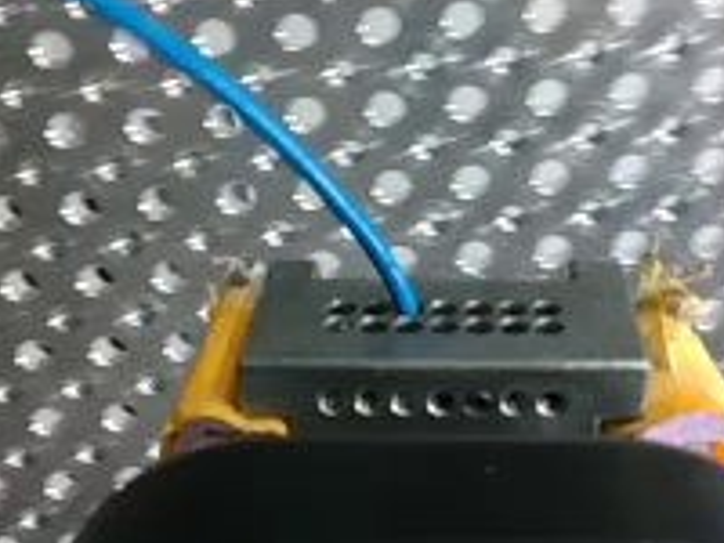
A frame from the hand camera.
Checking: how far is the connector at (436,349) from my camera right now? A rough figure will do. about 12 cm
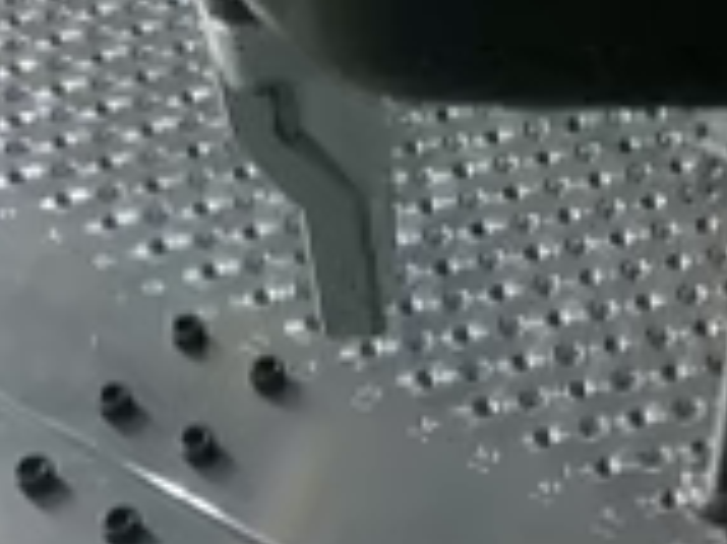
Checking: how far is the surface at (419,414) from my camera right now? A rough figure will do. about 44 cm
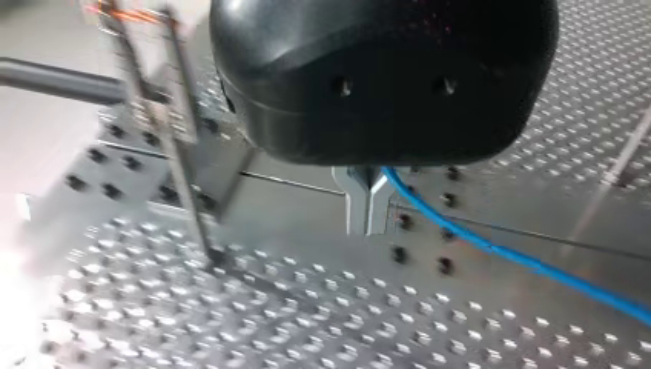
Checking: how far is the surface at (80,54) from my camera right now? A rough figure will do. about 169 cm
